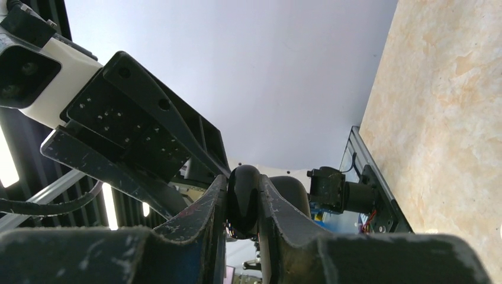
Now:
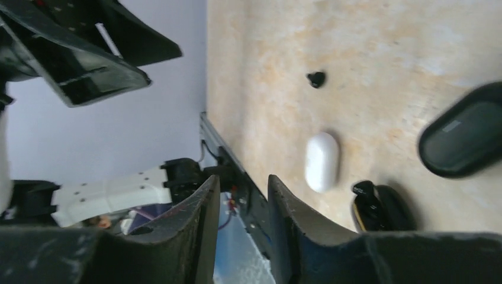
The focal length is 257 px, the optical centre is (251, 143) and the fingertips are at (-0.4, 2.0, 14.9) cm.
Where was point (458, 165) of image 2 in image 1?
out of view
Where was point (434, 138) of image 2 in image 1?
out of view
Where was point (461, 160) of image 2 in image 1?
out of view
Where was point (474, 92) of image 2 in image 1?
out of view
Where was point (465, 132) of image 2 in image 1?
out of view
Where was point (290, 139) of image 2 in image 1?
[480, 178]
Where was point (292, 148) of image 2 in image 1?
[480, 190]
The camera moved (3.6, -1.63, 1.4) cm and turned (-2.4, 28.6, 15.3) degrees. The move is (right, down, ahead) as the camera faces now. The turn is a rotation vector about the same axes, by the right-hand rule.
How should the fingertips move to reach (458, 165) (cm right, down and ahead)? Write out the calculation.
Match in image 1: out of view, so can't triangulate
Estimated depth: about 14.8 cm
Right of the camera: about 12.1 cm
Down from the camera: about 1.3 cm
From the fingertips = (right, down, depth) - fingertips = (12.1, 1.3, 14.8) - (-0.4, 2.0, 14.9) = (12.5, -0.7, -0.1) cm
Is that point where the fingertips would close? no
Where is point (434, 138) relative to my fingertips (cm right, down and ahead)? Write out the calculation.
Match in image 1: out of view, so can't triangulate
Estimated depth: about 15.7 cm
Right of the camera: about 11.4 cm
Down from the camera: about -0.3 cm
From the fingertips = (right, down, depth) - fingertips = (11.4, -0.3, 15.7) - (-0.4, 2.0, 14.9) = (11.8, -2.3, 0.8) cm
Is that point where the fingertips would close? no
